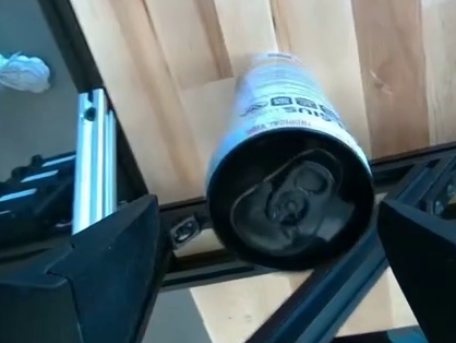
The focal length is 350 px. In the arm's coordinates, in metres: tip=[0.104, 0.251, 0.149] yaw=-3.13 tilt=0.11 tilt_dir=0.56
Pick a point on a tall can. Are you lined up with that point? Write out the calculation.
Tall can: pixel (291, 196)
Going straight down, the gripper lands at: (278, 201)
Error right in the image ≈ 0.005 m
Error up in the image ≈ 0.003 m
Image right, in the arm's axes = (cos(yaw), sin(yaw)) = (cos(-3.13), sin(-3.13)) = (-1.000, -0.012)
Image up, in the arm's axes = (-sin(yaw), cos(yaw)) = (0.012, -1.000)
Move = error right · image right + error up · image up = 0.005 · (-1.000, -0.012) + 0.003 · (0.012, -1.000) = (-0.005, -0.003) m
Target = tip + move = (0.104, 0.251) + (-0.005, -0.003) = (0.099, 0.248) m
Length of the move = √((-0.005)² + (-0.003)²) = 0.006 m
Lined up (within 0.02 m)? 0.006 < 0.02, so yes
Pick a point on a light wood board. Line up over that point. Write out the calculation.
Light wood board: pixel (434, 37)
Going straight down, the gripper lands at: (278, 201)
Error right in the image ≈ 0.102 m
Error up in the image ≈ 0.037 m
Image right, in the arm's axes = (cos(yaw), sin(yaw)) = (cos(-3.13), sin(-3.13)) = (-1.000, -0.012)
Image up, in the arm's axes = (-sin(yaw), cos(yaw)) = (0.012, -1.000)
Move = error right · image right + error up · image up = 0.102 · (-1.000, -0.012) + 0.037 · (0.012, -1.000) = (-0.102, -0.038) m
Target = tip + move = (0.104, 0.251) + (-0.102, -0.038) = (0.002, 0.213) m
Length of the move = √((-0.102)² + (-0.038)²) = 0.109 m
Lined up before the move (within 0.02 m)? 0.109 ≥ 0.02, so no
